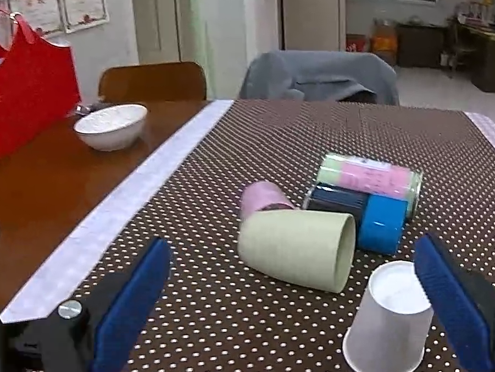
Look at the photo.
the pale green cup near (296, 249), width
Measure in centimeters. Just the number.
7.0

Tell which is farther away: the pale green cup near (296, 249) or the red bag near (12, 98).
red bag

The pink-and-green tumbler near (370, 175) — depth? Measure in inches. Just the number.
16.2

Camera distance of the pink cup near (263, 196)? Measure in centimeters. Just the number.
38.6

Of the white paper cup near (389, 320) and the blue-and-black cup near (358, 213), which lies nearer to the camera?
white paper cup

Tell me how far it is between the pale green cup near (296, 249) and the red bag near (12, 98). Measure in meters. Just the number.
0.841

